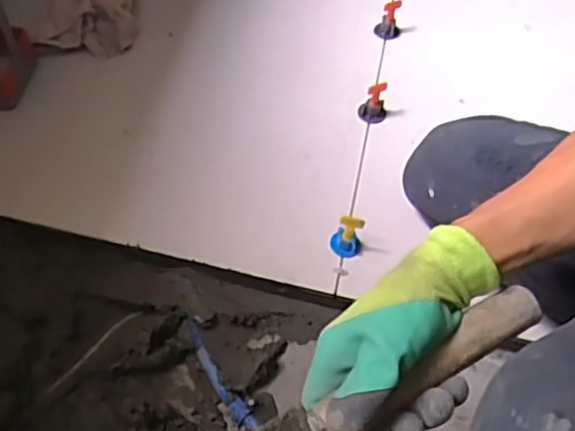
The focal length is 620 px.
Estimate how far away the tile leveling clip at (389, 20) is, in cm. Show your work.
Edge pixels: (388, 1), (387, 41)
Physical size ≈ 5.4 cm
Size in the image = √((388 - 387)² + (41 - 1)²) = 40 px
Distance from the camera = focal length · physical size / size in the image = 620 · 5.4 / 40 = 83.7 cm
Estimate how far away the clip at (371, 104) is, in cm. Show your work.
Edge pixels: (374, 83), (374, 124)
Physical size ≈ 5.0 cm
Size in the image = 124 - 83 = 41 px
Distance from the camera = focal length · physical size / size in the image = 620 · 5.0 / 41 = 75.6 cm
